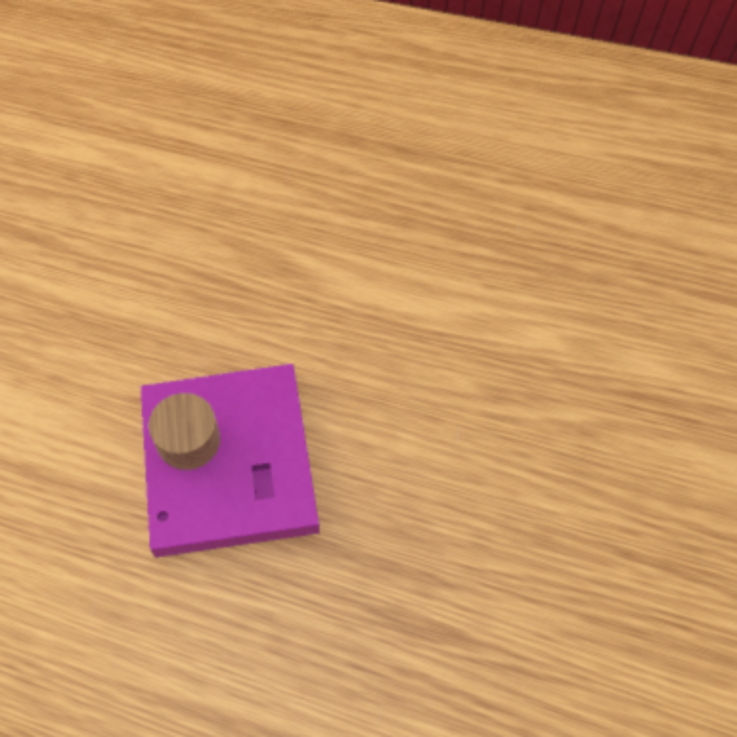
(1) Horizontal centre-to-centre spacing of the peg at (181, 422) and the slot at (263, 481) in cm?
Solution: Around 5.5 cm.
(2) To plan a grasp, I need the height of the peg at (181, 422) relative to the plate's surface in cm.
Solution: Around 2.5 cm.
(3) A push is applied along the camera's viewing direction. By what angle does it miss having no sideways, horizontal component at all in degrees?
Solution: Around 30°.
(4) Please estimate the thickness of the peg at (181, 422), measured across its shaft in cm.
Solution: Around 4.0 cm.
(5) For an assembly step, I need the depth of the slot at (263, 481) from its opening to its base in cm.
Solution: Around 0.9 cm.
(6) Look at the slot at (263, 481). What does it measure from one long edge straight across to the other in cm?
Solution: Around 1.2 cm.
